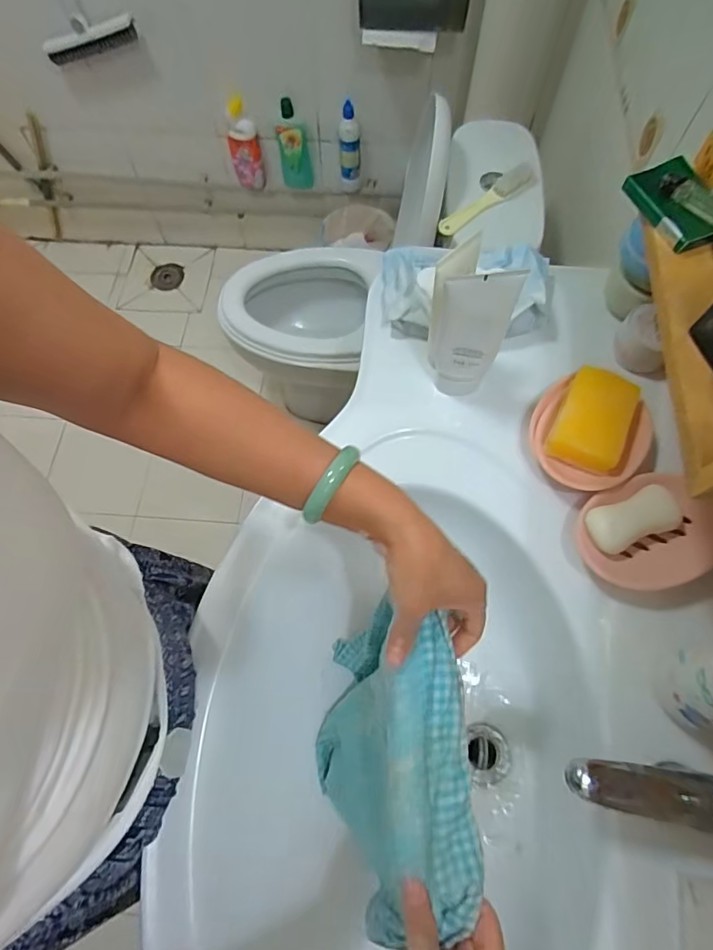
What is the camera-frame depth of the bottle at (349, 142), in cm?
134.6
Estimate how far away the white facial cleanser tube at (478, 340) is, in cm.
53.9
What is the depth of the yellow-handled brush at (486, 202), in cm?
88.5
